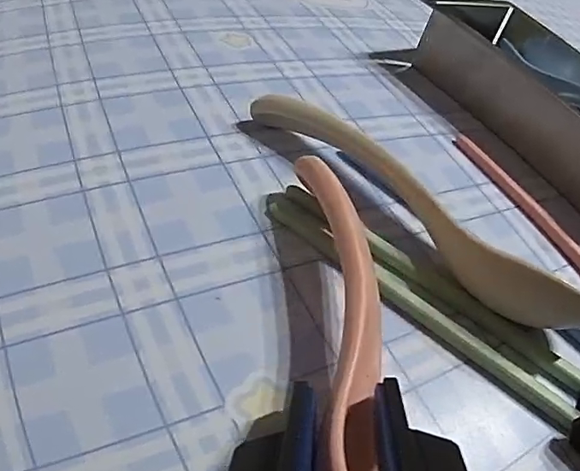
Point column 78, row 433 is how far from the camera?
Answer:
Approximately 0.113 metres
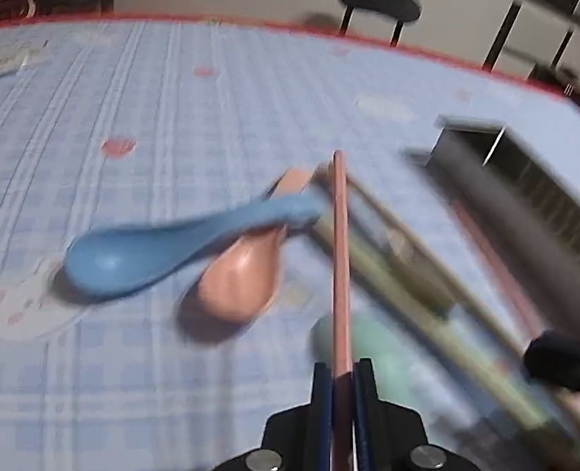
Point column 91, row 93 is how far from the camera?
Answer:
Approximately 0.350 metres
